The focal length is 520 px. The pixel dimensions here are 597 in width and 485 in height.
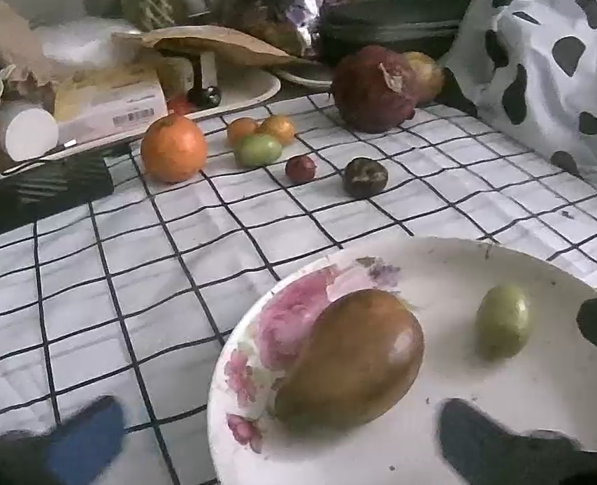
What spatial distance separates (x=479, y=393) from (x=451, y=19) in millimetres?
439

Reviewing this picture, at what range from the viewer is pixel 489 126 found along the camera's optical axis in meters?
0.459

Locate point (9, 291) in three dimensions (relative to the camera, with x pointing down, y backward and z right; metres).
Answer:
(0.029, -0.300, -0.187)

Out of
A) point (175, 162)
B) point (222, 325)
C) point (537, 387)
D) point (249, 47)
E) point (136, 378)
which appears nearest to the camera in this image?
point (537, 387)

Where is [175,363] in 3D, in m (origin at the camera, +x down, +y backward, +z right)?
(0.060, -0.250, -0.061)

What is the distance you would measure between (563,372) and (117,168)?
370mm

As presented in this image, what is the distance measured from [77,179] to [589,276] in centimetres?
38.6

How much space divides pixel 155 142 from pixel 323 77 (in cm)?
23.3

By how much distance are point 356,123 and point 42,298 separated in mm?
292

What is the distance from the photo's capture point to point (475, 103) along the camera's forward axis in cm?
47.5

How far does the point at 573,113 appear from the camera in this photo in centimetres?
40.9

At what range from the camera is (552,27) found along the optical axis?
453 mm

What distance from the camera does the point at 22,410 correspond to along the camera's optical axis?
22.4 cm

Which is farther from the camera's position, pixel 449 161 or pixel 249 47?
pixel 249 47

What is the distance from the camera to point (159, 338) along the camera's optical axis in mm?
264

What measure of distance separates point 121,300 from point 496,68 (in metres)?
0.402

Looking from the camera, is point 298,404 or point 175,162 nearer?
point 298,404

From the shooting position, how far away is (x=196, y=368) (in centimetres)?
24.7

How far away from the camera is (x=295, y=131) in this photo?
18.14 inches

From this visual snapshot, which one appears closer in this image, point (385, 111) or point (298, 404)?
point (298, 404)

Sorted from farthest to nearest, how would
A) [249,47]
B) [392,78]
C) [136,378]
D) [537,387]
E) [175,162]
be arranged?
1. [249,47]
2. [392,78]
3. [175,162]
4. [136,378]
5. [537,387]

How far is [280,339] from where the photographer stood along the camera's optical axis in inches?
9.37

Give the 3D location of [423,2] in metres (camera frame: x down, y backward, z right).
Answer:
(-0.289, -0.564, 0.150)
